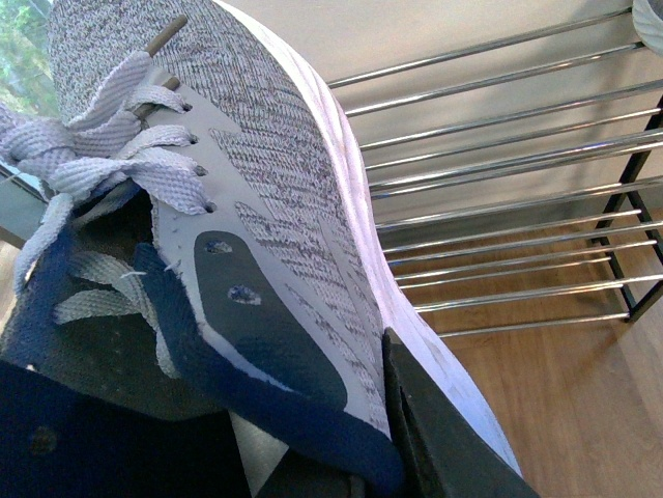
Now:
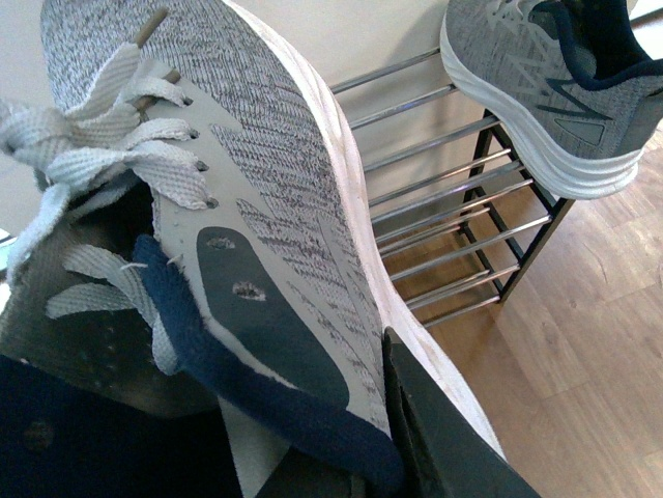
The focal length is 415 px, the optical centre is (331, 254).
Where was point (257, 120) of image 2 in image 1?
moved
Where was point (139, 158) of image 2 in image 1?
moved
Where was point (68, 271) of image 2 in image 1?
moved
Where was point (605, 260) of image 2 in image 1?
out of view
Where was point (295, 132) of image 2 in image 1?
moved
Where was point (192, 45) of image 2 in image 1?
moved
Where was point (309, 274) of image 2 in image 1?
moved
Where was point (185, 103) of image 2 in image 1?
moved
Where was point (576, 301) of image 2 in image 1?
out of view
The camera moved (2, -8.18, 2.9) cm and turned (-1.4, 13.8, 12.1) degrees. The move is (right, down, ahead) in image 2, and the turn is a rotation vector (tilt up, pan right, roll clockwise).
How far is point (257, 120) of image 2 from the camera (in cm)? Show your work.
In image 1: it moved, so can't triangulate
Depth ≈ 10.7 cm
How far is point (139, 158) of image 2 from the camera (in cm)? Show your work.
In image 1: it moved, so can't triangulate
Depth ≈ 7.8 cm
